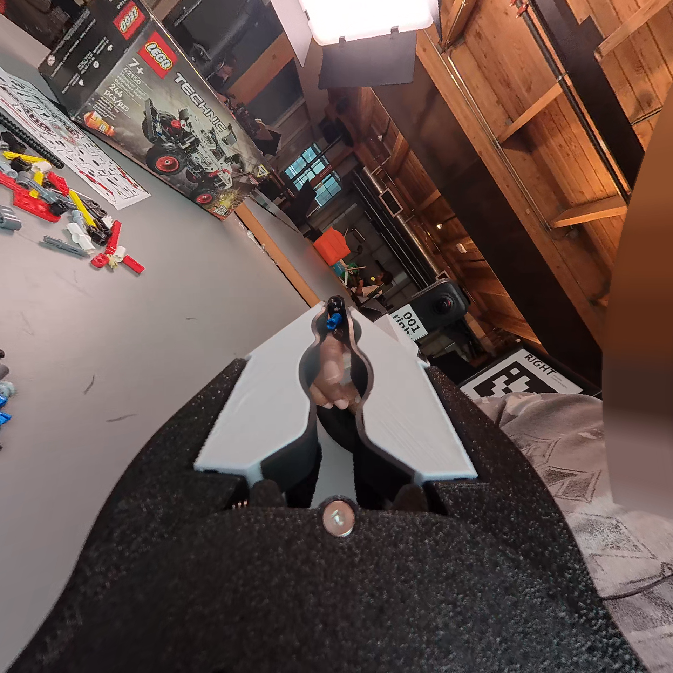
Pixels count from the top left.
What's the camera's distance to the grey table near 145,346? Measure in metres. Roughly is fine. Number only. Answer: 0.20
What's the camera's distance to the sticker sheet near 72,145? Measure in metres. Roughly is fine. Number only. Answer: 0.28
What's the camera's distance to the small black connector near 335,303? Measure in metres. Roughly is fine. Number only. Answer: 0.14
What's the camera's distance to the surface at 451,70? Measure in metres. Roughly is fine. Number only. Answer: 3.32
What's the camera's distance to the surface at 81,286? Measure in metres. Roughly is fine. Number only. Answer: 0.19
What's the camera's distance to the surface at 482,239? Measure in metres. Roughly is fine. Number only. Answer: 3.83
